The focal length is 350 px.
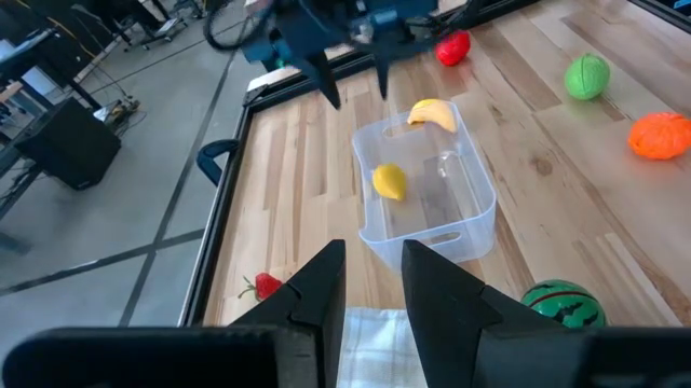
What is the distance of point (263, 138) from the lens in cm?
75.0

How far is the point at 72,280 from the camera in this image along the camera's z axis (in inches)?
95.50

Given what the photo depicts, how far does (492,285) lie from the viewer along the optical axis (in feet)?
1.186

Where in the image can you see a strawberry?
[267, 285]

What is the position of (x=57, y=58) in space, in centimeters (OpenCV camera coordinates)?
(-321.5, -153.9, 382.7)

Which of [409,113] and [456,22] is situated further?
[456,22]

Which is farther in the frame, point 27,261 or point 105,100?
point 105,100

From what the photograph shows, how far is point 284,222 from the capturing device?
55.0cm

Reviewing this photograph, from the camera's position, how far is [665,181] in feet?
1.179

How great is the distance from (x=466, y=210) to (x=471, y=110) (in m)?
0.198

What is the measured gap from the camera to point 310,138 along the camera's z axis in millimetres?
677

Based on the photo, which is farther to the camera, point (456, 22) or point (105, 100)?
point (105, 100)

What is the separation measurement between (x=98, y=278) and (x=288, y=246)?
2.440 meters

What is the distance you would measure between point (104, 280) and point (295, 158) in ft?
7.530

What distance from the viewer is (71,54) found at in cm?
418.3

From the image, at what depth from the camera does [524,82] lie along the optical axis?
542 millimetres

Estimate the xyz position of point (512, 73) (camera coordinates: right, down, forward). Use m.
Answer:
(0.268, -0.202, 0.567)

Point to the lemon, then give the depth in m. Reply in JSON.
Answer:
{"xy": [389, 182], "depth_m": 0.471}

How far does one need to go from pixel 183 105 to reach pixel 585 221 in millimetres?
4179
